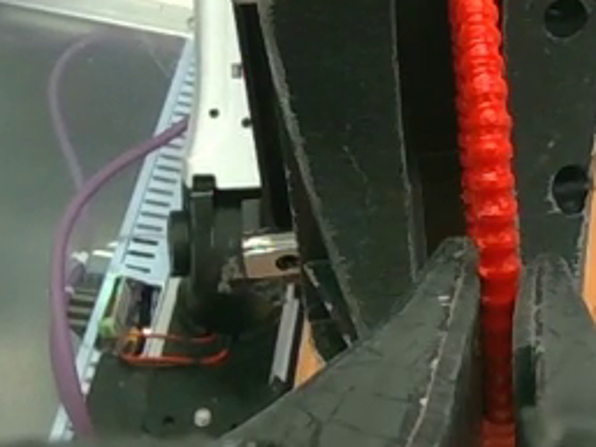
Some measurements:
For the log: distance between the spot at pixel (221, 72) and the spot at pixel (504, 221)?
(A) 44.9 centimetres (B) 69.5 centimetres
(A)
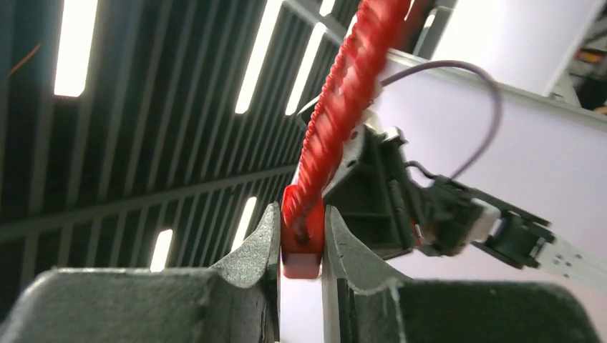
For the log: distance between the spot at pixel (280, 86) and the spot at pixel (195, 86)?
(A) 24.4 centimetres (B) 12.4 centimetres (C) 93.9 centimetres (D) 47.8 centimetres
(C)
